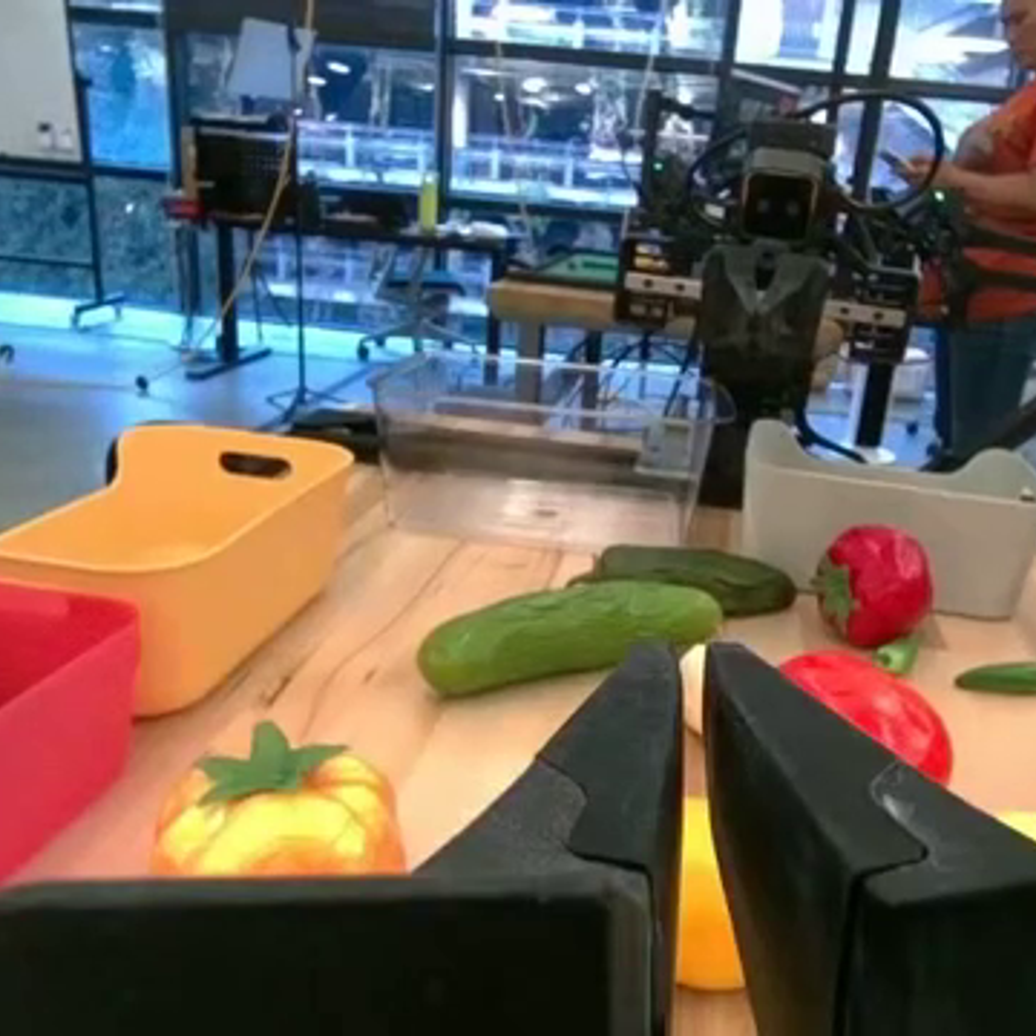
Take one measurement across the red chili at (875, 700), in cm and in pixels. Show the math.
Real size ≈ 6.8 cm
Edge pixels: (807, 653), (951, 753)
Apparent size = √((951 − 807)² + (753 − 653)²) = 175 px
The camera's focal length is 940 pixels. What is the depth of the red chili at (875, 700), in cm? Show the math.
Depth = focal length × real size / apparent size = 940 × 6.8 / 175 = 36.5 cm
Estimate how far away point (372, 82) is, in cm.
378.5
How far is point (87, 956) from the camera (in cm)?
3.6
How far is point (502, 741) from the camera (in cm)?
41.8
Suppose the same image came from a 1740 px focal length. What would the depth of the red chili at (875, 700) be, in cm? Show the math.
Depth = focal length × real size / apparent size = 1740 × 6.8 / 175 = 67.6 cm
